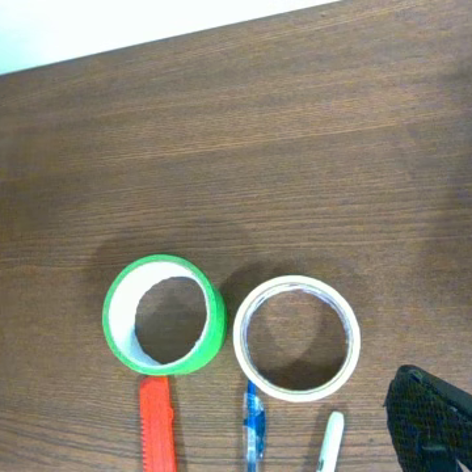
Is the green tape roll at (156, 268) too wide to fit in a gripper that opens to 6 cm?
Yep.
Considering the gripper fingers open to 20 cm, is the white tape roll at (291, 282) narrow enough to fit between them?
Yep.
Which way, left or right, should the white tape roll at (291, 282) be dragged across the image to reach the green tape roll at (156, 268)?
Left.
